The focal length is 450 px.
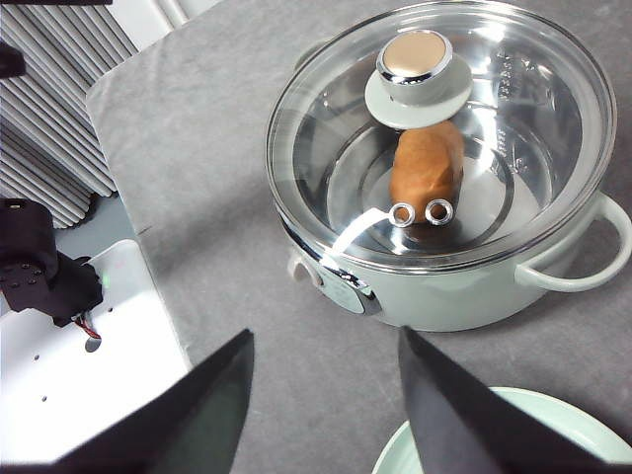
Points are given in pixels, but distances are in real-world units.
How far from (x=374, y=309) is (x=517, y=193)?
0.532 ft

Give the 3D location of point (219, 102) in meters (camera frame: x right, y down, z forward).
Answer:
(-0.140, -0.179, 0.598)

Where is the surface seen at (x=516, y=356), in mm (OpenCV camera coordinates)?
(153, 96, 357)

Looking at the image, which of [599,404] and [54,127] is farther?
[54,127]

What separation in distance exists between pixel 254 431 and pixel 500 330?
0.224 metres

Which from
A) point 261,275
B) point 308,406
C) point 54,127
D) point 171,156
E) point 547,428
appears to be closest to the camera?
point 547,428

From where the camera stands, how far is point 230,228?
0.494 m

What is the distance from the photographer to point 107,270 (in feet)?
1.716

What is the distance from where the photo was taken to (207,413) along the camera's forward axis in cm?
8.6

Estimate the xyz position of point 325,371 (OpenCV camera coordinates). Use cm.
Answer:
(0.1, 11.9, 39.2)

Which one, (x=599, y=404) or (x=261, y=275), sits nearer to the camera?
(x=599, y=404)

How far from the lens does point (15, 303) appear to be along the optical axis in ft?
1.381

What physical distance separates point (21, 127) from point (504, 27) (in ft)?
4.664

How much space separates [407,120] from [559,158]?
4.97 inches

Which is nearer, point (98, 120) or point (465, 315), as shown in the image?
point (465, 315)

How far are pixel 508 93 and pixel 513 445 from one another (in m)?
0.355

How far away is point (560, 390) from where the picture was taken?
13.31 inches

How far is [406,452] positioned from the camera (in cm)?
33.4

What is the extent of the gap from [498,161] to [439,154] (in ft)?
0.278

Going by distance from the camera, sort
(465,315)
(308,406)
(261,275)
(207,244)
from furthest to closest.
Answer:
(207,244), (261,275), (308,406), (465,315)

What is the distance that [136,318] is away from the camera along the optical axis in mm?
480

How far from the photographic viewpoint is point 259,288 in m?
0.448

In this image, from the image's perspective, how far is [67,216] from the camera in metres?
1.552
